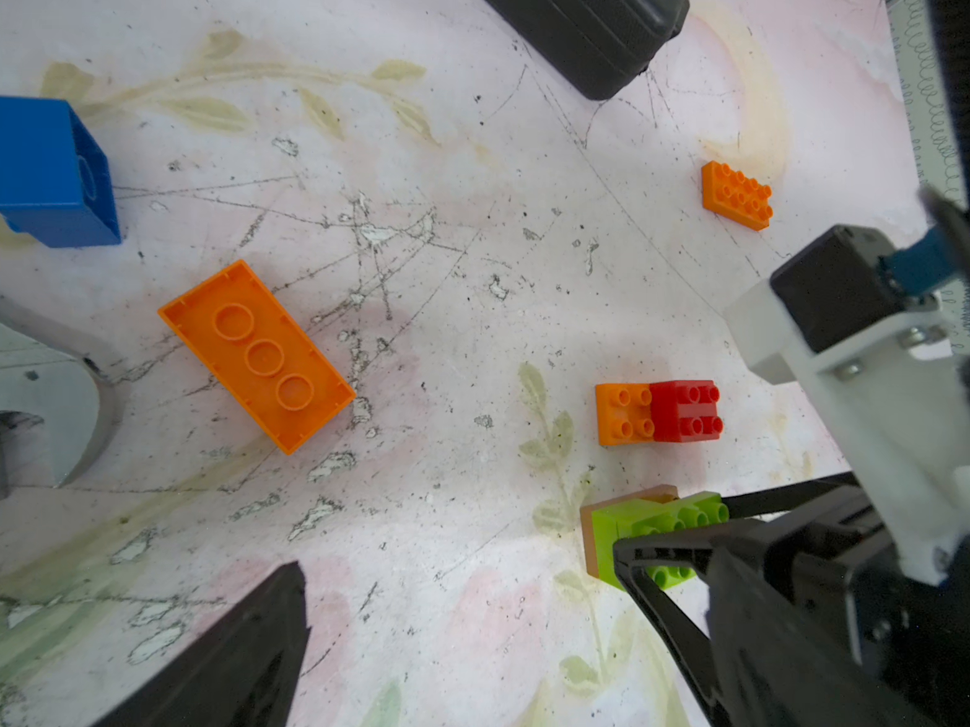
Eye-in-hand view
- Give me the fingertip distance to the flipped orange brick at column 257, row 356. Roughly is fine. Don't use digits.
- Five inches.
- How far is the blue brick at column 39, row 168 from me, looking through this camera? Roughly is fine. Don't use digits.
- Five inches.
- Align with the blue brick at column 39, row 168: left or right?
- Left.
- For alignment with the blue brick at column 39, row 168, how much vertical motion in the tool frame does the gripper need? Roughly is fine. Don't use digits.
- Up by three inches.
